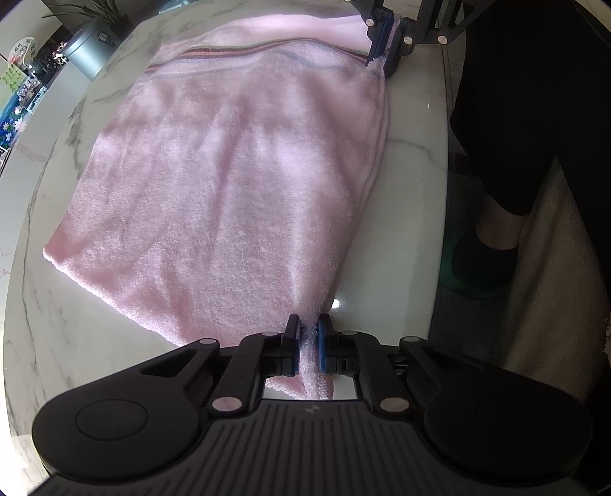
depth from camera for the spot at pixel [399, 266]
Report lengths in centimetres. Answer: 17.1 centimeters
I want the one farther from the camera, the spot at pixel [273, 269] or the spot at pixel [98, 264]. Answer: The spot at pixel [98, 264]
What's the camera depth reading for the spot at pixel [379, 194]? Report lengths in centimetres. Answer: 18.4 centimeters
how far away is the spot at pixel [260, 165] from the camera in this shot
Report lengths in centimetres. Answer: 18.4 centimeters
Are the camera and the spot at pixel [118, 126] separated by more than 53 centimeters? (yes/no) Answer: No
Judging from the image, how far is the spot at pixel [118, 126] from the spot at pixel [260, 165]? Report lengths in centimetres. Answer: 19.7 centimeters
